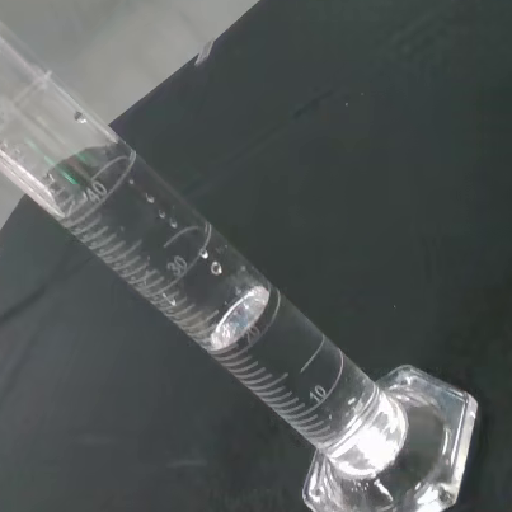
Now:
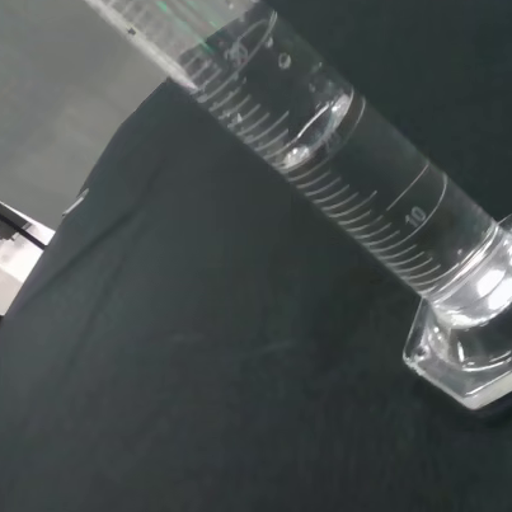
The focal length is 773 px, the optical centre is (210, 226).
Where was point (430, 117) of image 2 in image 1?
[329, 253]
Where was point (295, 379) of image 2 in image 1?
[203, 500]
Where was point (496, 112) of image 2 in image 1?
[384, 262]
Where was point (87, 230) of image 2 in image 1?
out of view
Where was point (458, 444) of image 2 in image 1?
out of view
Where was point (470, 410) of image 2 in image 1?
out of view
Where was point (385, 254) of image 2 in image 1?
[291, 422]
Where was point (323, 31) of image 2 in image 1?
[234, 138]
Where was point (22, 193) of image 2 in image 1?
out of view
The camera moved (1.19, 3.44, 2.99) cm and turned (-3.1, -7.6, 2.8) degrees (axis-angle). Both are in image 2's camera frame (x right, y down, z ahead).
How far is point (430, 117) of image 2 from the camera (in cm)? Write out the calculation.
Same point in image 1: (329, 253)
Lens distortion: small
Corrected for the turn = (329, 253) rotated by (3.1, 7.6, -2.8) degrees = (437, 203)
Disparity in y = 203 - 117 = 86 px
Pixels from centre = 203 - 226 = -23 px
Depth = (focal length * move down - pixels from centre * move ahead) / disparity = (773 * 3.44 - (-23) * 2.99) / 86 = (2659.12 - (-68.77)) / 86 = 2727.89 / 86 = 31.7 cm
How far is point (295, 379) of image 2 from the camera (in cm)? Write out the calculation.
Same point in image 1: (203, 500)
Lens distortion: small
Corrected for the turn = (203, 500) rotated by (3.1, 7.6, -2.8) degrees = (318, 453)
Disparity in y = 453 - 379 = 74 px
Pixels from centre = 453 - 226 = 227 px
Depth = (focal length * move down - pixels from centre * move ahead) / disparity = (773 * 3.44 - 227 * 2.99) / 74 = (2659.12 - 678.73) / 74 = 1980.39 / 74 = 26.8 cm
